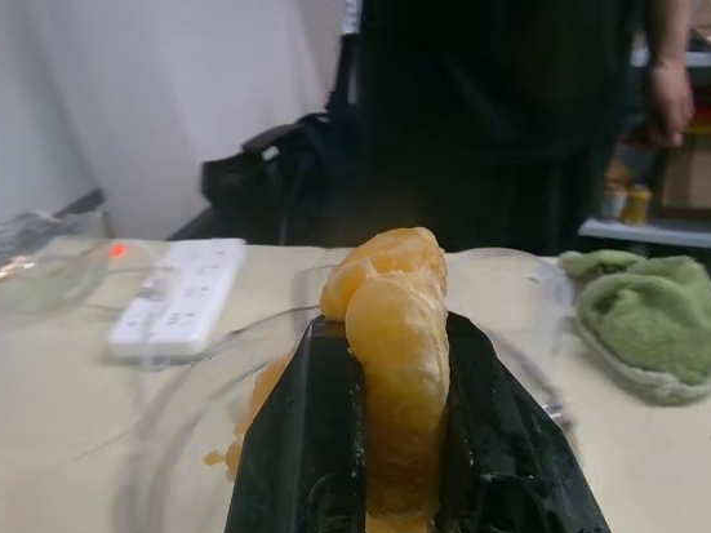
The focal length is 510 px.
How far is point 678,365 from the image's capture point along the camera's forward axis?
36.4 cm

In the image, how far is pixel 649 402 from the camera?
360mm

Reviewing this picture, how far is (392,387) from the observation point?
0.067m

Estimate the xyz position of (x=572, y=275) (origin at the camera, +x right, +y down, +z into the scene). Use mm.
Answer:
(207, 9, 488)

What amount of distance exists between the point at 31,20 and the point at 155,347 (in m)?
0.689

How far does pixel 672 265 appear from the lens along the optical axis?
1.285 feet

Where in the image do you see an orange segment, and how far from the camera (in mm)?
(396, 338), 68 mm

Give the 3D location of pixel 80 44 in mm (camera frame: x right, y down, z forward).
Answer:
(-464, -376, 830)

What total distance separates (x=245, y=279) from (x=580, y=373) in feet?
1.059

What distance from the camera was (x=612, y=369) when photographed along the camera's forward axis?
38.9 centimetres

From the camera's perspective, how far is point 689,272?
38.1 centimetres

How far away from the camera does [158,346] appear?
0.411 meters

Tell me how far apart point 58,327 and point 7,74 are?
52.6 cm

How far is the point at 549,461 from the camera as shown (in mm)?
61

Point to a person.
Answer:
(502,84)

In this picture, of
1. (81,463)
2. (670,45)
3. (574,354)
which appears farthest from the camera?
(670,45)

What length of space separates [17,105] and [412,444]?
36.37 inches

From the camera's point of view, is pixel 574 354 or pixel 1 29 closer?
pixel 574 354

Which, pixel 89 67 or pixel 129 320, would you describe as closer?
pixel 129 320
